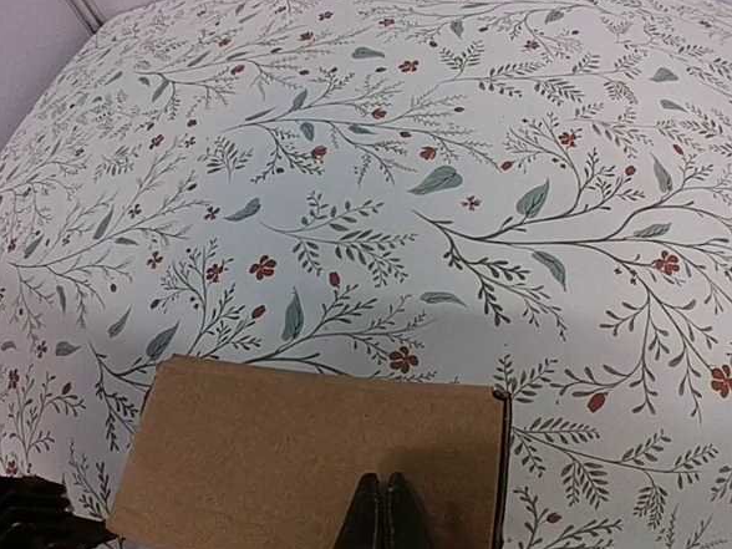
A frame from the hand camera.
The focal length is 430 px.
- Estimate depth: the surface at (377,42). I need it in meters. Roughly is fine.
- 0.34m
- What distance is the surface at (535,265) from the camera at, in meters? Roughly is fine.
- 0.22m
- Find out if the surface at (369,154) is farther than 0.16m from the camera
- Yes
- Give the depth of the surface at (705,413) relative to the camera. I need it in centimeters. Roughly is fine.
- 16cm
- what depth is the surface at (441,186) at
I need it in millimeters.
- 258mm
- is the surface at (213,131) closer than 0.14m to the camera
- No
